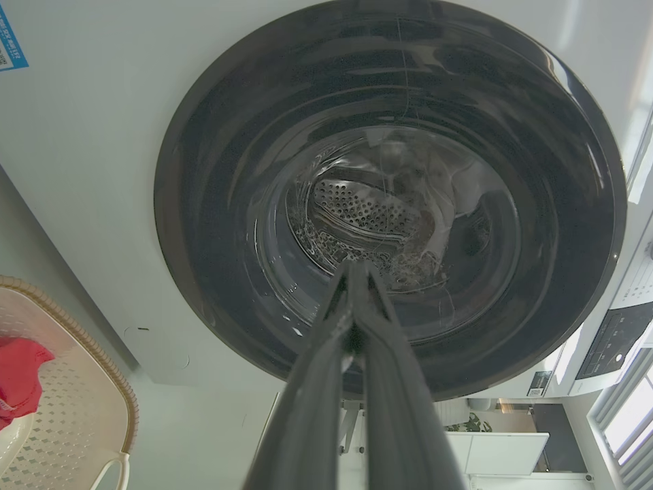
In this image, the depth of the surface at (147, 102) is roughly 35.1 centimetres.
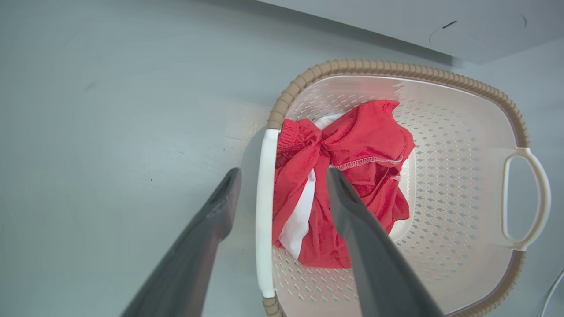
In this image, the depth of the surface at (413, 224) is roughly 27.5 centimetres.
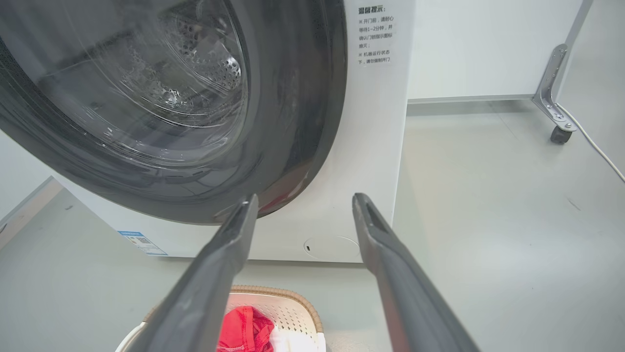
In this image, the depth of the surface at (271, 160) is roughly 29.8 centimetres.
